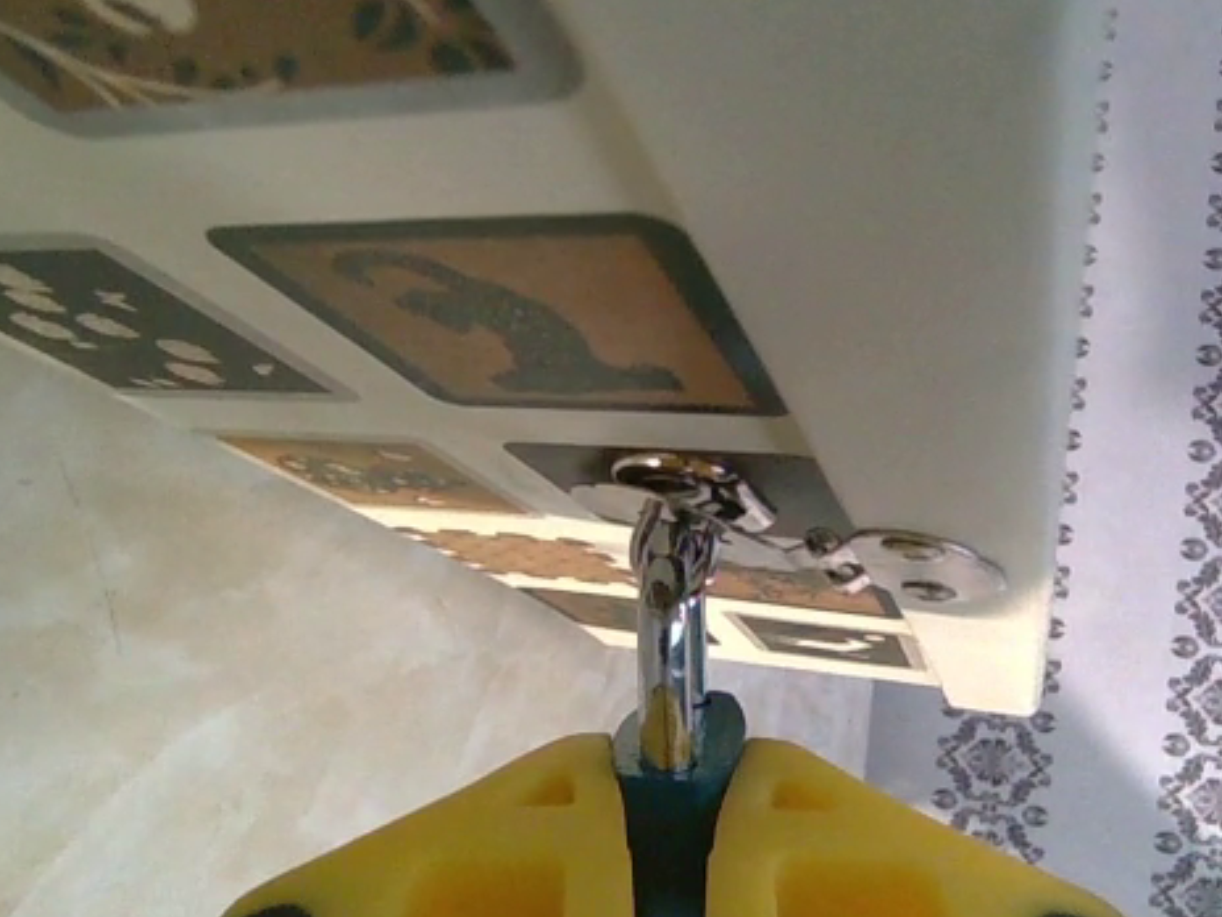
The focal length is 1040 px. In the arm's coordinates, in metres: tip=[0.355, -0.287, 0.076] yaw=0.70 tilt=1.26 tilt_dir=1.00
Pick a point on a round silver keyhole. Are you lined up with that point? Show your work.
Round silver keyhole: pixel (675, 480)
Going straight down, the gripper lands at: (158, 703)
Error right in the picture ≈ -0.003 m
Error up in the picture ≈ 0.030 m
Picture right, in the arm's axes = (cos(yaw), sin(yaw)) = (cos(0.70), sin(0.70)) = (0.765, 0.644)
Picture up, in the arm's axes = (-sin(yaw), cos(yaw)) = (-0.644, 0.765)
Move = error right × picture right + error up × picture up = -0.003 × (0.765, 0.644) + 0.030 × (-0.644, 0.765) = (-0.022, 0.021) m
Target = tip + move = (0.355, -0.287) + (-0.022, 0.021) = (0.333, -0.266) m
Length of the move = √((-0.022)² + 0.021²) = 0.030 m
Lined up (within 0.02 m)? 0.030 ≥ 0.02, so no
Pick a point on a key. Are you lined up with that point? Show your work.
Key: pixel (672, 665)
Going straight down, the gripper lands at: (158, 703)
Error right in the picture ≈ -0.006 m (measured in the arm's xy plane; from this camera angle, the point appears right of the landing spot)
Error up in the picture ≈ 0.015 m
Picture right, in the arm's axes = (cos(yaw), sin(yaw)) = (cos(0.70), sin(0.70)) = (0.765, 0.644)
Picture up, in the arm's axes = (-sin(yaw), cos(yaw)) = (-0.644, 0.765)
Move = error right × picture right + error up × picture up = -0.006 × (0.765, 0.644) + 0.015 × (-0.644, 0.765) = (-0.014, 0.008) m
Target = tip + move = (0.355, -0.287) + (-0.014, 0.008) = (0.341, -0.279) m
Length of the move = √((-0.014)² + 0.008²) = 0.016 m
Lined up (within 0.02 m)? 0.016 < 0.02, so yes
